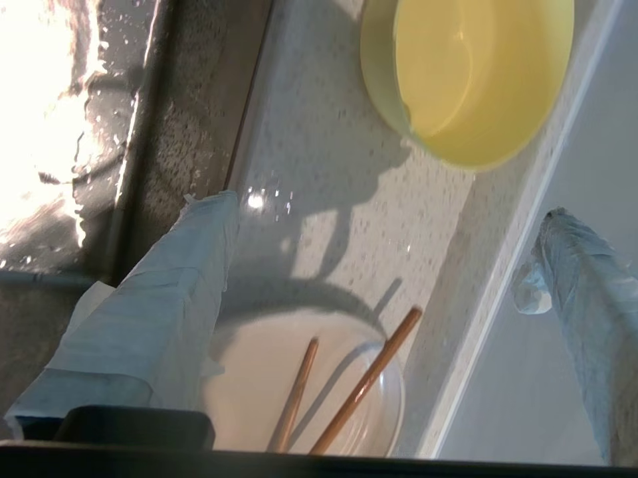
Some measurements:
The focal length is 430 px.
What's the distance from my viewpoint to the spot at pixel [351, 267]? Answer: 0.262 m
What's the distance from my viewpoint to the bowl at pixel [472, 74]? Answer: 0.250 m
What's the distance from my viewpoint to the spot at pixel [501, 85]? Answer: 0.247 m
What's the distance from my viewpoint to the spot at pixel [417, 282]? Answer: 0.290 m
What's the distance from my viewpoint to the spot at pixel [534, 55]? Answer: 0.235 m
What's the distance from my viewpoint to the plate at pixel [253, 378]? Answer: 0.259 m
